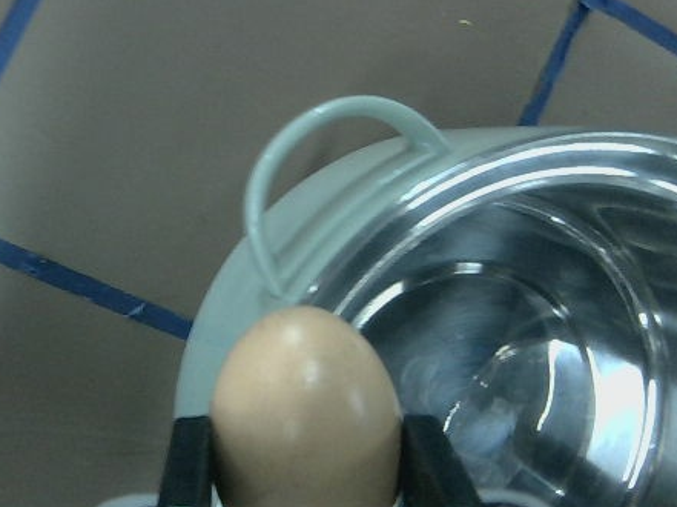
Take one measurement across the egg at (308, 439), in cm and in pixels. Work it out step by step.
Physical size ≈ 4.0 cm
Edge pixels: (212, 439), (401, 439)
Size in the image = 401 - 212 = 189 px
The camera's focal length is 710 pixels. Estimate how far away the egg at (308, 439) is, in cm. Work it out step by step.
Depth = focal length * physical size / size in the image = 710 * 4.0 / 189 = 15.0 cm
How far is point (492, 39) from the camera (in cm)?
35.4
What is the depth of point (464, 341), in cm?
31.1
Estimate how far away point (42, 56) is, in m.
0.311
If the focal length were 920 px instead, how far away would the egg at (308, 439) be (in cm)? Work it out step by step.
Depth = focal length * physical size / size in the image = 920 * 4.0 / 189 = 19.5 cm
